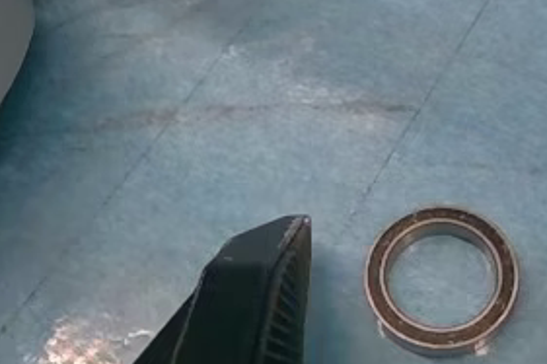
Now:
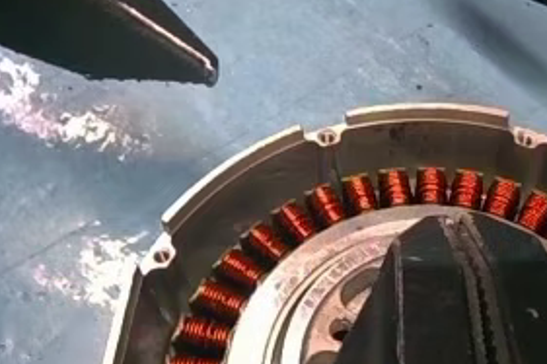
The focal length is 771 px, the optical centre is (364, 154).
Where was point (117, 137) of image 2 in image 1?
out of view
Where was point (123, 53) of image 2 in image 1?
out of view
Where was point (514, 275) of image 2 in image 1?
on the gripper
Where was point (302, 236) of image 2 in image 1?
out of view
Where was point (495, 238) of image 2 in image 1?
on the gripper
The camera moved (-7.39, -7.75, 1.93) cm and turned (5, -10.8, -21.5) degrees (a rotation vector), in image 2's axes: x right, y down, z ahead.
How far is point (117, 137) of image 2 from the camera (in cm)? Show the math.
In image 1: out of view, so can't triangulate
Estimated depth ≈ 17.4 cm
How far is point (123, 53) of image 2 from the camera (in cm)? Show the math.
In image 1: out of view, so can't triangulate
Estimated depth ≈ 15.1 cm
